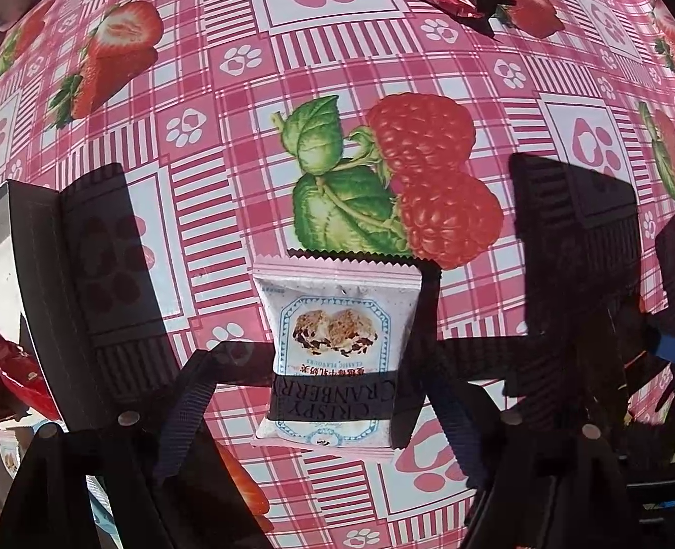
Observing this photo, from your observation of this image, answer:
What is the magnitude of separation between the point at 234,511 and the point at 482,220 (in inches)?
7.08

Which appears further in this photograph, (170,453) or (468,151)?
(468,151)

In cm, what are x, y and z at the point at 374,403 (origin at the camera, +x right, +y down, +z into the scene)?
(1.3, 4.4, 10.1)

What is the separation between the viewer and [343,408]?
101mm

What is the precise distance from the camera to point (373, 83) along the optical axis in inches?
4.50

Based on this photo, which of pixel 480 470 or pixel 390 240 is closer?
pixel 480 470

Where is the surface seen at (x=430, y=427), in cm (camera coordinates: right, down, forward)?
(4.1, 6.6, 12.0)

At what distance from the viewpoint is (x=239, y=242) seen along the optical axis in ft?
0.374

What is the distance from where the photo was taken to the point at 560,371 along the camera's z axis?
0.402 ft

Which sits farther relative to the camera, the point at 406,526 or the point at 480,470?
the point at 406,526

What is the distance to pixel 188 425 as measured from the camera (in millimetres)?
81

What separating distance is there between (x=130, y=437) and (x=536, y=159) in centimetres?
18.4

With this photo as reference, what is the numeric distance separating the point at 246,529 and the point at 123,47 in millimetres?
268

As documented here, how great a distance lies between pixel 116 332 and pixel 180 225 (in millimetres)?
58

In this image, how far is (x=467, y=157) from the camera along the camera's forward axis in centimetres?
11.7

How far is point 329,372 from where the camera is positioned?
10.2cm

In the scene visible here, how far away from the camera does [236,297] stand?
0.115 meters

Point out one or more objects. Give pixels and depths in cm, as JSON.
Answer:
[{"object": "counter", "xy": [326, 26], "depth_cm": 11.2}, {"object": "white cranberry packet", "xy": [334, 357], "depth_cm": 10.3}]
